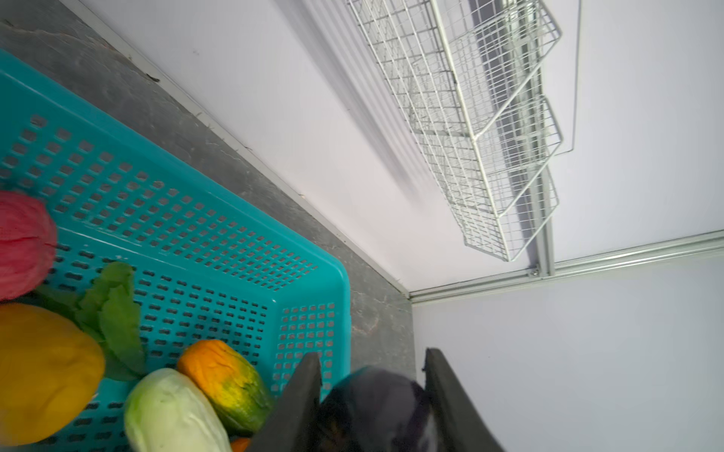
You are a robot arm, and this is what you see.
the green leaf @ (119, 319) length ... 6 cm
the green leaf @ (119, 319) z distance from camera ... 21 cm
